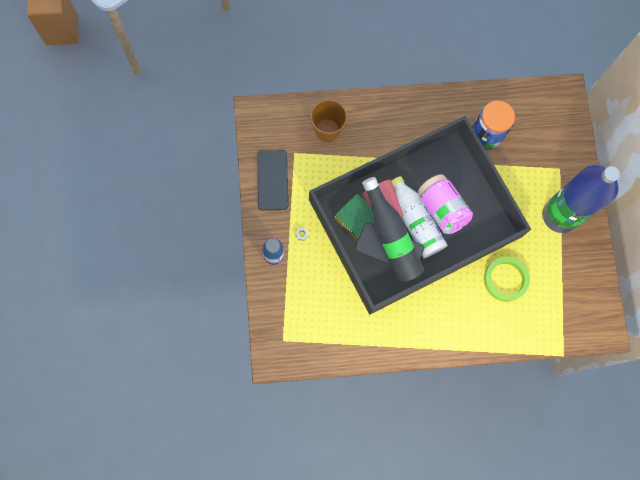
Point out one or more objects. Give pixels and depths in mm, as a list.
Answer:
- jar [445,204]: 1749 mm

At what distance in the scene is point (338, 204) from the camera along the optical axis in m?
1.878

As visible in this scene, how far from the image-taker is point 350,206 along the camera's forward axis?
1843 millimetres

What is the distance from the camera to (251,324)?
5.945 feet

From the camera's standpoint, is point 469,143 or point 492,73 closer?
point 469,143

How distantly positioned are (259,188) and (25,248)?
108.2 centimetres

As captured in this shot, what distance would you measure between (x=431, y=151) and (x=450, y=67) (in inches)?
38.15

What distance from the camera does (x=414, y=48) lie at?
9.182ft

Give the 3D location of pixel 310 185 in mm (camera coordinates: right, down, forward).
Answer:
(-22, -126, 1890)

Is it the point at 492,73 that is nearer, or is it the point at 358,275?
the point at 358,275

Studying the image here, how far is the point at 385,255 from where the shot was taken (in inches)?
70.92

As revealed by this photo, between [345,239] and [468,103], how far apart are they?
450 mm

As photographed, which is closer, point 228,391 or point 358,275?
point 358,275

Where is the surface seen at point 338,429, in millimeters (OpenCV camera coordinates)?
(57, 580, 2497)

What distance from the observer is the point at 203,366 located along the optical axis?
2527 mm

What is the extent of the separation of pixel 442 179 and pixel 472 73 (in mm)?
1123

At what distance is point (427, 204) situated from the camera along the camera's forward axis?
5.840ft

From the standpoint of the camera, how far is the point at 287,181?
6.179 feet
